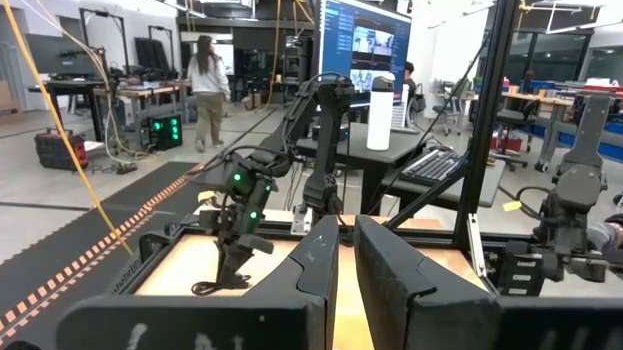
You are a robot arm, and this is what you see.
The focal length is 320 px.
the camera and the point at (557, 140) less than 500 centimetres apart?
Yes
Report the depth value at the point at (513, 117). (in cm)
378.1 centimetres
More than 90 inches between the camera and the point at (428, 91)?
Yes
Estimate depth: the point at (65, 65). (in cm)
363.3 centimetres
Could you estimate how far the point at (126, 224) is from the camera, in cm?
244.4 centimetres
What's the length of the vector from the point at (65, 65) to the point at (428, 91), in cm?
479.6 centimetres
